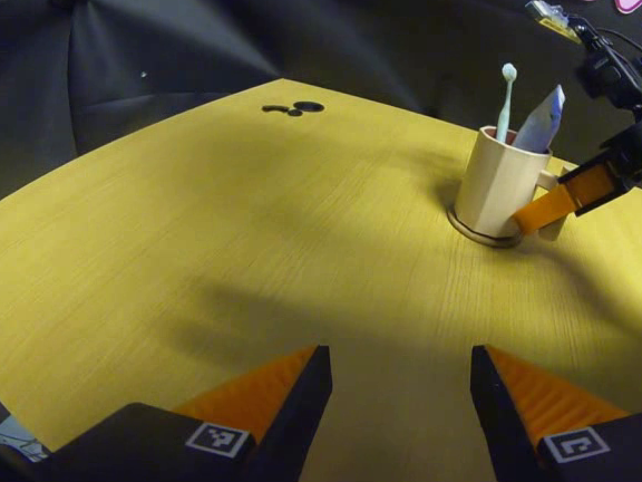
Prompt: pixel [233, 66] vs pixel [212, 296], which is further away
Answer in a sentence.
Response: That's pixel [233, 66].

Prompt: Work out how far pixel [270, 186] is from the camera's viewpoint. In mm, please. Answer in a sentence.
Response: The camera is 362 mm from pixel [270, 186].

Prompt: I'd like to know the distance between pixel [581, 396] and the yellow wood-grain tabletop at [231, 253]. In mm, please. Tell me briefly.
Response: Close to 253 mm.

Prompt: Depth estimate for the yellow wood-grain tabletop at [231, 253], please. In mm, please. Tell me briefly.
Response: Roughly 280 mm from the viewpoint.

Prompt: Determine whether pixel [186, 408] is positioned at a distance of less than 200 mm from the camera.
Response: Yes.

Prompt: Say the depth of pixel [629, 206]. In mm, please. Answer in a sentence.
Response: Pixel [629, 206] sits about 441 mm away.

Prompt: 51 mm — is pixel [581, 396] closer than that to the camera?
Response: No.

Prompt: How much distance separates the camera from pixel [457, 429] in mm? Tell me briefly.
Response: About 178 mm from the camera.

